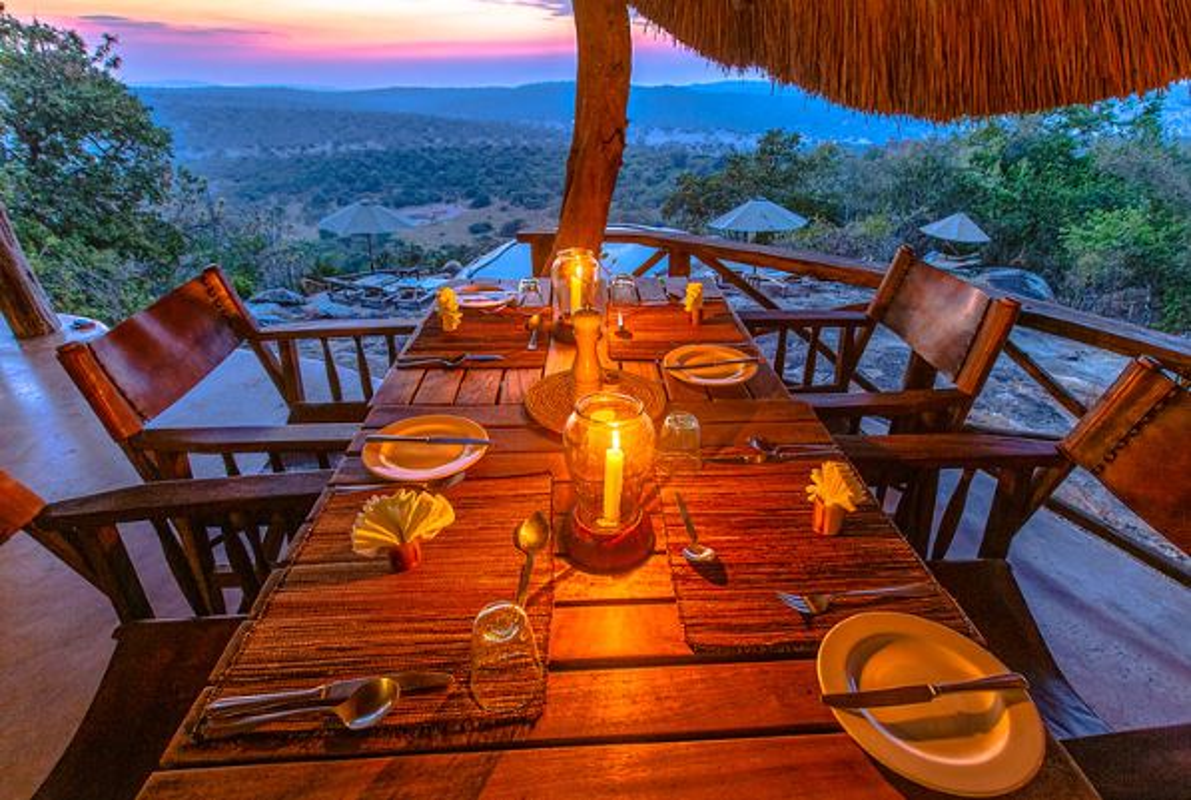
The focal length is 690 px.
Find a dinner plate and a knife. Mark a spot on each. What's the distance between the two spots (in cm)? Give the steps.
Dinner plate: pixel (942, 723), depth ≈ 54.4 cm
Knife: pixel (320, 695), depth ≈ 56.0 cm
Offset across the image ≈ 50.1 cm
Depth offset = 56.0 − 54.4 = 1.6 cm
Straight-line distance = √(offset across the image² + depth offset²) = √(50.1² + 1.6²) = 50.1 cm
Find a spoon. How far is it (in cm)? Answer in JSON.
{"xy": [346, 711], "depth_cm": 54.9}
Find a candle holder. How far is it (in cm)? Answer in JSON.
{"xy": [609, 481], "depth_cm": 70.8}
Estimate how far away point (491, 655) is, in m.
0.588
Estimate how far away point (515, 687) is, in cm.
57.6
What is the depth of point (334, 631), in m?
0.630
